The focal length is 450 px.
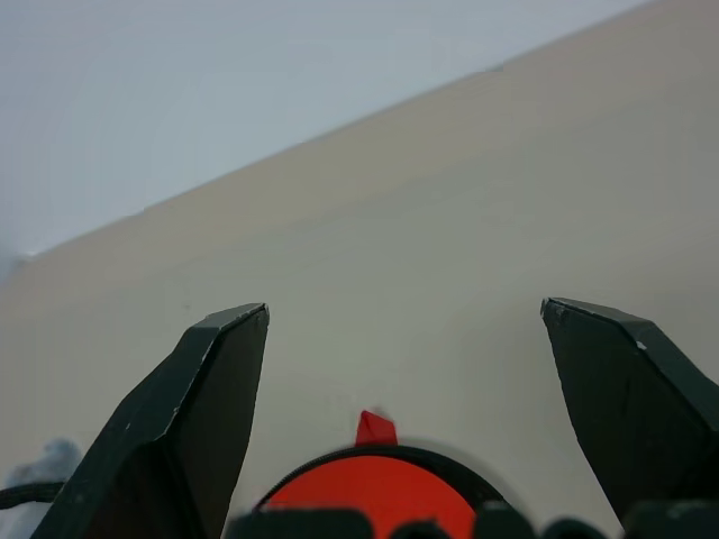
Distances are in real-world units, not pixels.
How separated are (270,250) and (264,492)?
9.49 inches

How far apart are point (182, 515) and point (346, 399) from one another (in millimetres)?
225

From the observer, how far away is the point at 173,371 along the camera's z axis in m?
0.067

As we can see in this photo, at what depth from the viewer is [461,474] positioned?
21.8 cm

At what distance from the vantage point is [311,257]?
0.407m

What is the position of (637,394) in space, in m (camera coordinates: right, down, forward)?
(0.045, 0.020, 0.070)

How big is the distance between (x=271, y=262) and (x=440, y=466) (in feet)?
0.865

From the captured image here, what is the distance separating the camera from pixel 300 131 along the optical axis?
614 mm

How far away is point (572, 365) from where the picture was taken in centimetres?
9.0

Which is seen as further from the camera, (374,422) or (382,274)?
(382,274)

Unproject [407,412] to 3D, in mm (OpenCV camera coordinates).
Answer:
(32, 85, 261)

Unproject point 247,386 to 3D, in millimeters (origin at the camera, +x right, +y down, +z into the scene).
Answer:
(-21, 23, 87)

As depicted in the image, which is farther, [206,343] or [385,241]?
[385,241]

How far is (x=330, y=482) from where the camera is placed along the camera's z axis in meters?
0.231

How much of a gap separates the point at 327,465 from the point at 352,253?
19.3 cm

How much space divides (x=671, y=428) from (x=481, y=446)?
7.16 inches

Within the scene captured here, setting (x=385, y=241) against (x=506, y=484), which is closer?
(x=506, y=484)

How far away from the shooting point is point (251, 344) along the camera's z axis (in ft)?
0.297

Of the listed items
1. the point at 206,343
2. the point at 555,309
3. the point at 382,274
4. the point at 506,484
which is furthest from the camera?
the point at 382,274

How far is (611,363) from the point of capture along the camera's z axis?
77mm

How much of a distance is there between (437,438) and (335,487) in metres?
0.061

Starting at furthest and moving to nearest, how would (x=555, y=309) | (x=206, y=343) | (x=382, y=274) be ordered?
1. (x=382, y=274)
2. (x=555, y=309)
3. (x=206, y=343)

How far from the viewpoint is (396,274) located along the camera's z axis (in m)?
0.348
